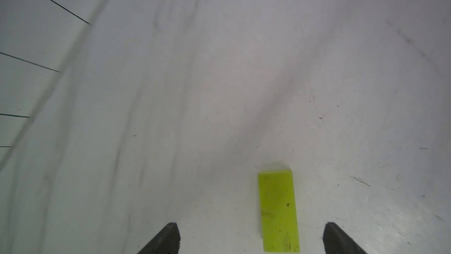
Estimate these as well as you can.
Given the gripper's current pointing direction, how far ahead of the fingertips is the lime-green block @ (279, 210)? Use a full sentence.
The gripper's remaining advance to be level with the lime-green block @ (279, 210) is 3.2 cm.
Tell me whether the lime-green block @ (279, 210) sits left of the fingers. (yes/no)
No.
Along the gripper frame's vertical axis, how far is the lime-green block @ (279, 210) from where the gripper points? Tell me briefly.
Move 2.3 cm down.
